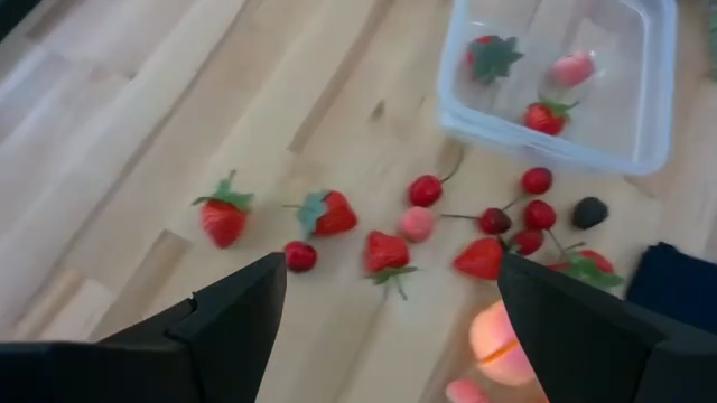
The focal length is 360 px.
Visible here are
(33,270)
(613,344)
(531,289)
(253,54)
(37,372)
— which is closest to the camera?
(37,372)

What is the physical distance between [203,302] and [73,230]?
0.879ft

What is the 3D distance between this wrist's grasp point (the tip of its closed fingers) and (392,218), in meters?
0.191

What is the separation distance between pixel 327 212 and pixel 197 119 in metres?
0.147

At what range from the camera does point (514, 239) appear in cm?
29.3

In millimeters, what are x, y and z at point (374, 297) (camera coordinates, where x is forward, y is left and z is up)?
(285, -10, -72)

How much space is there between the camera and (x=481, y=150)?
13.10 inches

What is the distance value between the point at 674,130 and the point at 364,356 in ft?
1.360

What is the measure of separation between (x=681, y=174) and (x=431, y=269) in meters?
0.311

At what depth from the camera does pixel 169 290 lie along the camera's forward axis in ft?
0.870

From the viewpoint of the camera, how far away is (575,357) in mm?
75

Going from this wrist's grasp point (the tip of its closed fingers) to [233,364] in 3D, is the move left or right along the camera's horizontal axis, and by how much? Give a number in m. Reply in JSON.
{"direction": "left", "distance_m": 0.036}

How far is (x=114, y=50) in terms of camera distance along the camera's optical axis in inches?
12.51

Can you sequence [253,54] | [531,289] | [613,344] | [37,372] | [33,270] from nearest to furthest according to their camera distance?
[37,372] < [613,344] < [531,289] < [33,270] < [253,54]

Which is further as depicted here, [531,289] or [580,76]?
[580,76]

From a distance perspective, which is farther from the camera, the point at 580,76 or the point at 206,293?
the point at 580,76

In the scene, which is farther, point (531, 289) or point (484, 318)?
point (484, 318)

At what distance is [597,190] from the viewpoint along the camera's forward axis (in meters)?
0.327

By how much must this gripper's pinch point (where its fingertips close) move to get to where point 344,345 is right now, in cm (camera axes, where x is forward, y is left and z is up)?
(16.4, 2.3, -8.7)

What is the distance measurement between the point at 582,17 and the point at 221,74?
384 mm

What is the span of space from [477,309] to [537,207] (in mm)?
95

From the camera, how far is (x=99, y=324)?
0.251 meters

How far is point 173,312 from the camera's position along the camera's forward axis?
0.068 metres

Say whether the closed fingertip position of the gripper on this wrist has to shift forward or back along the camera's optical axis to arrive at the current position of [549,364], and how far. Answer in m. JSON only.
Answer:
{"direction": "back", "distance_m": 0.026}

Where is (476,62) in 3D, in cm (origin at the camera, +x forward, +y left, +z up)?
(34.6, -11.0, 13.7)

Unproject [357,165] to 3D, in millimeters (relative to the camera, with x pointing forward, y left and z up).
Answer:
(317, 3, 35)

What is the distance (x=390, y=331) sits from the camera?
11.05 inches
